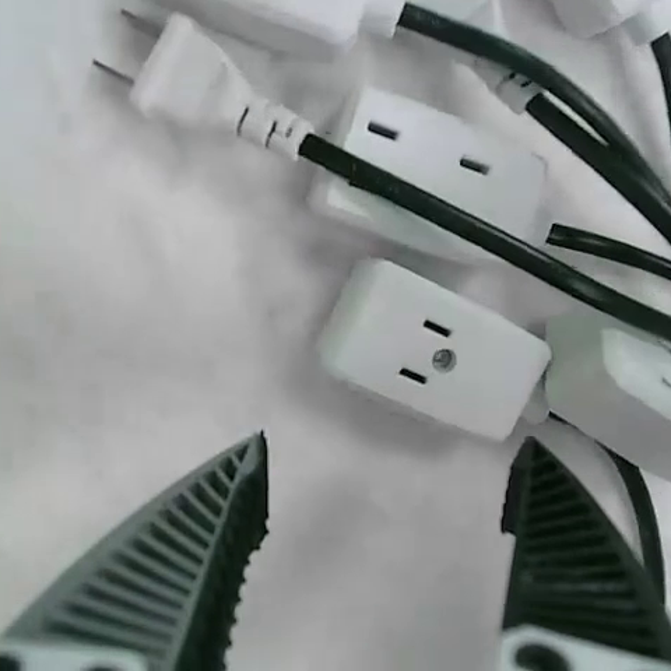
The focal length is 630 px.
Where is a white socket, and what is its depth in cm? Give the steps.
Position in the image: (429, 351)
Edges: (336, 306), (528, 400)
Apparent span = sqrt((528 - 336)^2 + (400 - 306)^2) = 214 px
Actual span: about 5.2 cm
Distance = focal length * actual span / apparent span = 630 * 5.2 / 214 = 15.3 cm
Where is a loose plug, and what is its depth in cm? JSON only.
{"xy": [185, 77], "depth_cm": 14.5}
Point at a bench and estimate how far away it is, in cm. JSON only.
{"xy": [25, 351], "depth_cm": 15.7}
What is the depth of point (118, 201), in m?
0.16
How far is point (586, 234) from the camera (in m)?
0.17
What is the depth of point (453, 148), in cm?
14.8
